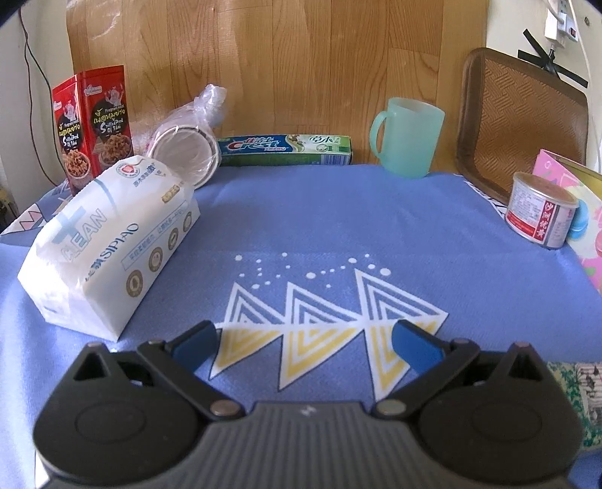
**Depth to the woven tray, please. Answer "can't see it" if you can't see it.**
About 33.9 centimeters from the camera.

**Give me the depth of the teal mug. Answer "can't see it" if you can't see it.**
I'd estimate 32.0 centimeters.

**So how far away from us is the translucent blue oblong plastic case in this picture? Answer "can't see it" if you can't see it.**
can't see it

